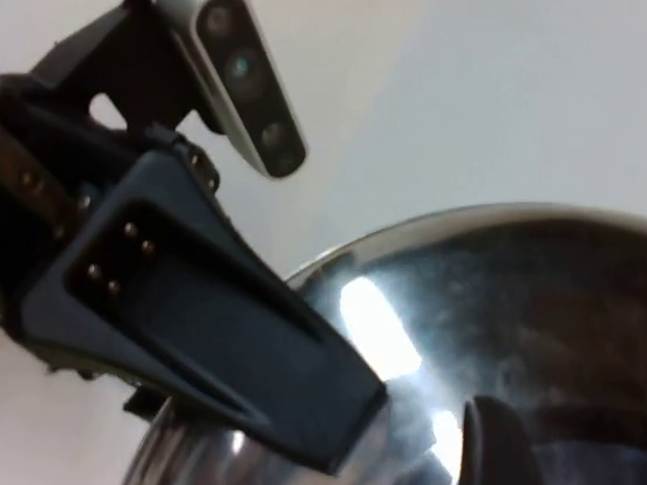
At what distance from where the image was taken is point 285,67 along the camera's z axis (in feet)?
4.222

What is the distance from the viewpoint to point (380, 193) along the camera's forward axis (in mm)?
1214

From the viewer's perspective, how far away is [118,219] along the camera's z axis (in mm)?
156

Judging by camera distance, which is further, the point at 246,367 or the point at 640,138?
the point at 640,138

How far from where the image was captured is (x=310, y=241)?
1420 mm

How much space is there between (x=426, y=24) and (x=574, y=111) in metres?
0.392

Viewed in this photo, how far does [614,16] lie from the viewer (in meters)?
0.852

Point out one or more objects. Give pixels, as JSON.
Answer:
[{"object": "dome", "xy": [562, 300]}]

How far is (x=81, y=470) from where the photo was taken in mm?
765

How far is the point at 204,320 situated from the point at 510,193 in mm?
831

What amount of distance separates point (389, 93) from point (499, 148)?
0.325 m

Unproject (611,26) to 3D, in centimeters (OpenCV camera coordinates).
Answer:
(33.9, -25.5, 85.1)

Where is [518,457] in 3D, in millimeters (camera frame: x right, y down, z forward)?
(26, 28, 93)

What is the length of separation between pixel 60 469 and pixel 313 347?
0.691 m

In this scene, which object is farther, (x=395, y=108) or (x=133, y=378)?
(x=395, y=108)

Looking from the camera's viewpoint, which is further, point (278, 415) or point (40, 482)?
point (40, 482)

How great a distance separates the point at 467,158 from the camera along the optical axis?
102.7 centimetres

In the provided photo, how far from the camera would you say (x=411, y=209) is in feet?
3.666
